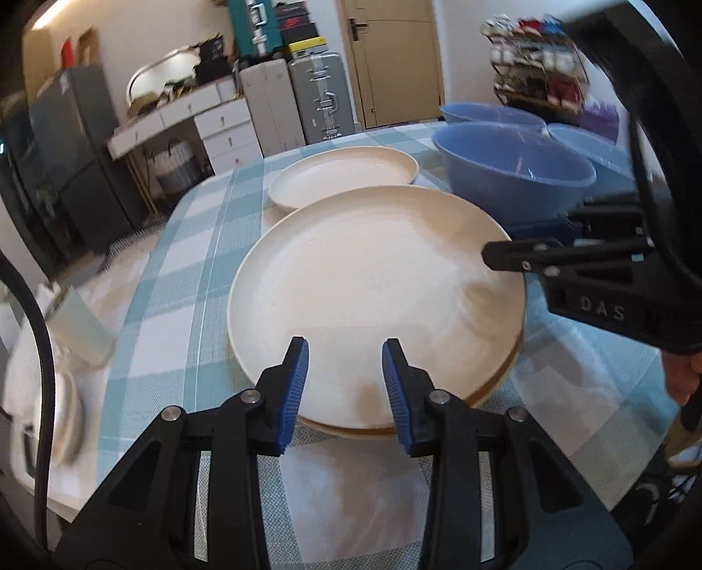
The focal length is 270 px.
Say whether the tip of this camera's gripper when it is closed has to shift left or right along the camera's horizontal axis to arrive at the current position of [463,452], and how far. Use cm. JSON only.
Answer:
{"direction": "right", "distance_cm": 3.1}

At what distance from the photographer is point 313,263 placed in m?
0.248

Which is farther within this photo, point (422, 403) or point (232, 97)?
point (232, 97)

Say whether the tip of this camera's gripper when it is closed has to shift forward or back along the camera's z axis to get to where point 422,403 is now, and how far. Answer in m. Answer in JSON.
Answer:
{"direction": "back", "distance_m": 0.051}

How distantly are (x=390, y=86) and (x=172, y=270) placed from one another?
10.179 feet

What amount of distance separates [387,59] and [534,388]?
10.674 ft

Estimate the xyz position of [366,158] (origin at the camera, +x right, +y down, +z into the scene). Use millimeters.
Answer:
(39, -211, 452)

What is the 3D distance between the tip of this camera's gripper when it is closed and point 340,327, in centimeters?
7.3

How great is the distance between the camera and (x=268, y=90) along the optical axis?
5.436 feet

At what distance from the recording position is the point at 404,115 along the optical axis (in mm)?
2755

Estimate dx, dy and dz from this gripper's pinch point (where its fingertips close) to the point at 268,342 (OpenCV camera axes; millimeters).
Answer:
(-55, 14, 56)

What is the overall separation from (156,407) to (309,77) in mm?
2235

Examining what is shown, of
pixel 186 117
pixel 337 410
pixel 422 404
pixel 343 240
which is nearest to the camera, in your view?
pixel 422 404

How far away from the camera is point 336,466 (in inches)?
5.90

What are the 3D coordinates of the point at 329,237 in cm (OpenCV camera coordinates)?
(-1.4, -3.8, 26.2)

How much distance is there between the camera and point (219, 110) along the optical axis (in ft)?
5.258

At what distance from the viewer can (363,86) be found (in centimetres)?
237.4

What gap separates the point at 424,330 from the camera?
0.617 feet

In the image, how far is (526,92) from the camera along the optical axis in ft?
4.597

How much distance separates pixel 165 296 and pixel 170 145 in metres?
2.309

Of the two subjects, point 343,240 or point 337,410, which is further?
point 343,240

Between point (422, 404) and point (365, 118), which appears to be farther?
point (365, 118)

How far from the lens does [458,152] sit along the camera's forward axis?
0.300 meters

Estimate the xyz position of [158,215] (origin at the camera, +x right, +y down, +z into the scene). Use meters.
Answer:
(-1.733, -0.558, 2.019)

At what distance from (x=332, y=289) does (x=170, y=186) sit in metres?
2.334

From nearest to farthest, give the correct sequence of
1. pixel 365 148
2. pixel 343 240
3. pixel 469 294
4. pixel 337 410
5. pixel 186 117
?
pixel 337 410, pixel 469 294, pixel 343 240, pixel 365 148, pixel 186 117

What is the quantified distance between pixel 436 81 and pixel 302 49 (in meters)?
1.912
